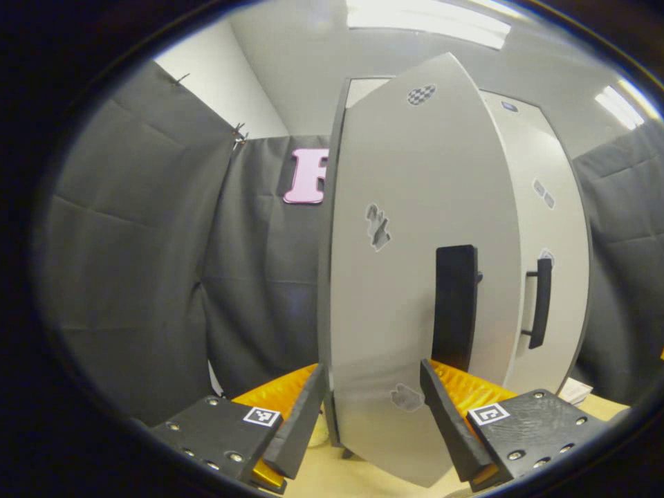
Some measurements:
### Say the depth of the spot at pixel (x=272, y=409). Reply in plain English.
About 7.6 centimeters from the camera.

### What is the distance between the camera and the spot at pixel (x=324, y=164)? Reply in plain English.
Depth: 95.4 centimeters.

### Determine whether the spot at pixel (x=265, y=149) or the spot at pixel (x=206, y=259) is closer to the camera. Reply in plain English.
The spot at pixel (x=206, y=259) is closer.

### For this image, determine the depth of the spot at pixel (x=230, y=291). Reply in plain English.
82.4 centimeters, roughly.

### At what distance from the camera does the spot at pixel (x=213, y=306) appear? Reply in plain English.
Somewhere near 80.9 centimeters.

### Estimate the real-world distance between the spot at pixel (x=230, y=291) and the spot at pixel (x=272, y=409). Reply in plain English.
roughly 84.9 centimeters

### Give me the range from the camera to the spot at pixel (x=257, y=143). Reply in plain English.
It's 103.8 centimeters away.

